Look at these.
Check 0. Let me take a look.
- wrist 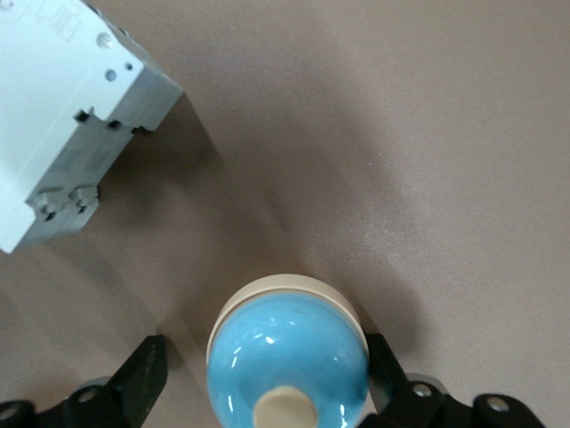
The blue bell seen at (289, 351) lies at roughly 11 cm from the camera.
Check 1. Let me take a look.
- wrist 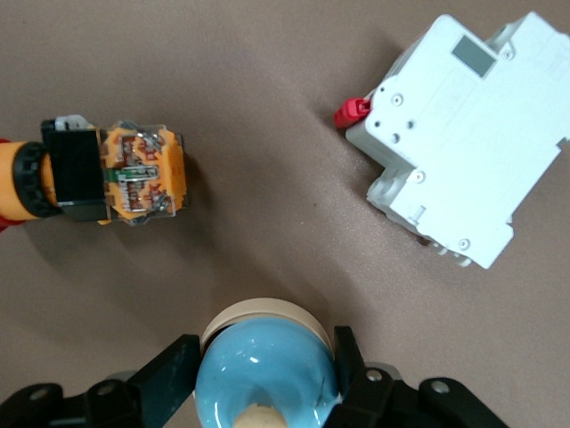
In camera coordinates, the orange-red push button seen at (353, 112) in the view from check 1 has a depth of 11 cm.
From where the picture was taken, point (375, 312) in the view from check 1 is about 16 cm away.
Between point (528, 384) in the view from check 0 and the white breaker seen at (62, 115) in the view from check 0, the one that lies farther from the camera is point (528, 384) in the view from check 0.
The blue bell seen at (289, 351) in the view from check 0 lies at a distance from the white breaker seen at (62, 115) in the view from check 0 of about 10 cm.
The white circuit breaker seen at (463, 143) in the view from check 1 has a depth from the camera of 11 cm.
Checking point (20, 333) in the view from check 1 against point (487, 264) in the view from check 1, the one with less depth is point (487, 264) in the view from check 1.
